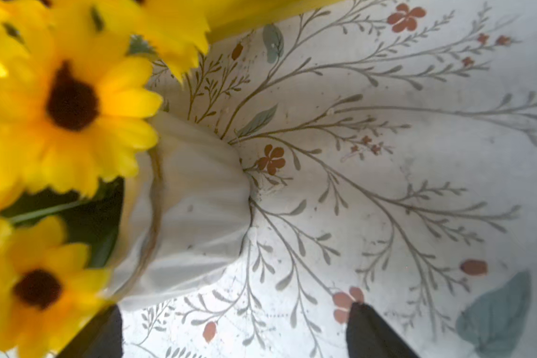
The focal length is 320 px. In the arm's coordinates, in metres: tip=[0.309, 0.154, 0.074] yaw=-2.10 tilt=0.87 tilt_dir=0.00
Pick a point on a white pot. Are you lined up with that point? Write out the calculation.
White pot: at (170, 258)
Spot straight below the gripper: (314, 290)
Gap right in the image ~ -0.038 m
Gap up in the image ~ 0.015 m
Image right, in the arm's axes = (cos(yaw), sin(yaw)) = (cos(-2.10), sin(-2.10)) = (-0.505, -0.863)
Image up, in the arm's axes = (-sin(yaw), cos(yaw)) = (0.863, -0.505)
Move = gap right * image right + gap up * image up = -0.038 * (-0.505, -0.863) + 0.015 * (0.863, -0.505) = (0.032, 0.025) m
Goal = tip + move = (0.309, 0.154) + (0.032, 0.025) = (0.341, 0.179) m
Distance to move = sqrt(0.032**2 + 0.025**2) = 0.041 m
Lined up (within 0.02 m)? 0.041 >= 0.02, so no
